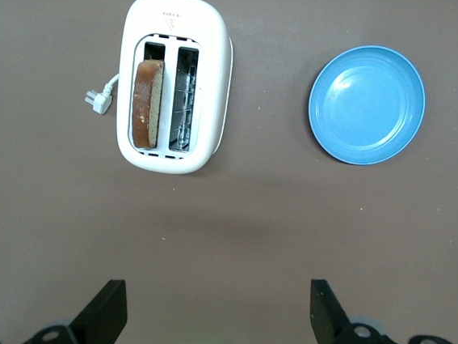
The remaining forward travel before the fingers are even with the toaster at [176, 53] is 23.7 centimeters.
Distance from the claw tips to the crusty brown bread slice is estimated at 24.0 centimeters.
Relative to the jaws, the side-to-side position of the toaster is 6.8 centimeters left.
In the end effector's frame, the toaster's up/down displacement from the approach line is 18.3 centimeters up.
